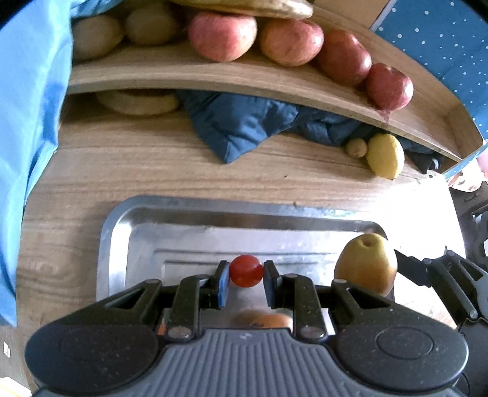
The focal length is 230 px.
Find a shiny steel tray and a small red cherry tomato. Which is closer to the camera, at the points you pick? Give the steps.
Shiny steel tray: pixel (183, 232), depth ≈ 18.1 cm
Small red cherry tomato: pixel (245, 271), depth ≈ 14.1 cm
Compare the depths: 14.1 < 18.1
Answer: small red cherry tomato
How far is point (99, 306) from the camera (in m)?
0.06
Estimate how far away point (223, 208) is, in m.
0.19
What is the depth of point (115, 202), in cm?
17.6
